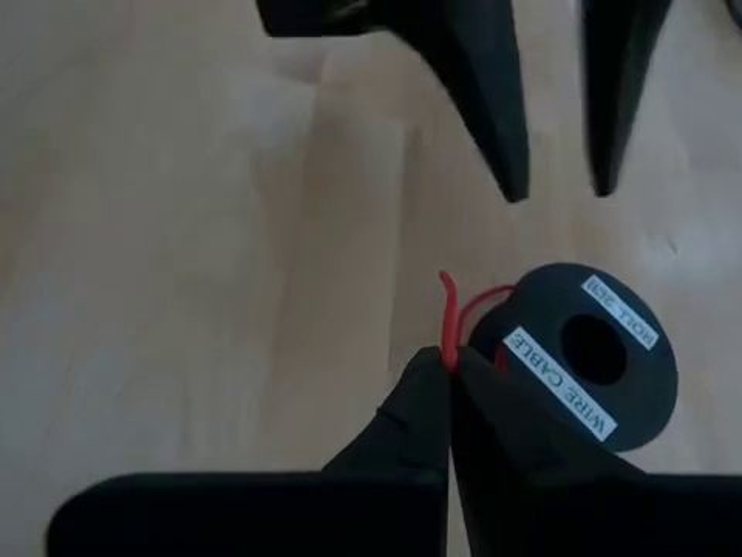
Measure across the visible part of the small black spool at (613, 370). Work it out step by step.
True size ≈ 6.6 cm
Edge pixels: (516, 289), (670, 418)
Size in pixels = sqrt((670 - 516)^2 + (418 - 289)^2) = 201 px
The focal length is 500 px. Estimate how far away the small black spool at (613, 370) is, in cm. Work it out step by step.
Depth = focal length * true size / size in pixels = 500 * 6.6 / 201 = 16.4 cm
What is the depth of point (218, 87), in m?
0.220
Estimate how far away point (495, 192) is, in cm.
23.8
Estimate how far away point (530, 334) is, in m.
0.169
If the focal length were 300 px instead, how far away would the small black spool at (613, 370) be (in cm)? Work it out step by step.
Depth = focal length * true size / size in pixels = 300 * 6.6 / 201 = 9.9 cm
